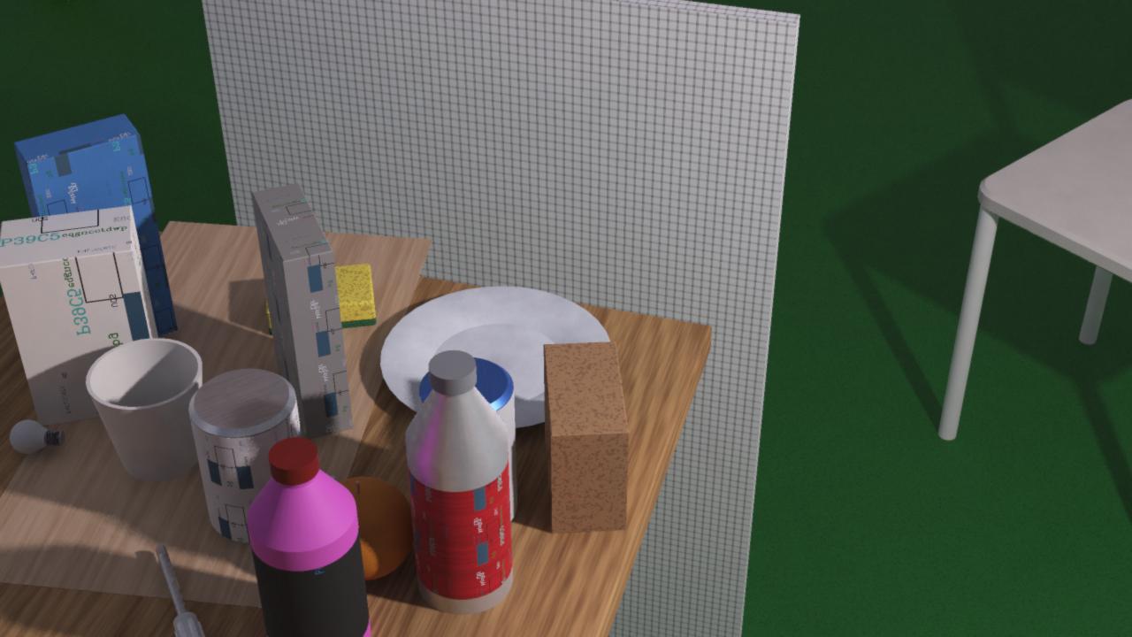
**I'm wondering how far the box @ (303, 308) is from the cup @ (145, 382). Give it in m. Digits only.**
0.15

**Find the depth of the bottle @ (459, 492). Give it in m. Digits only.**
0.99

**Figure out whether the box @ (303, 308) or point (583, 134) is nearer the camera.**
box @ (303, 308)

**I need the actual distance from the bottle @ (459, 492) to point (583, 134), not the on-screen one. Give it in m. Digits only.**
0.69

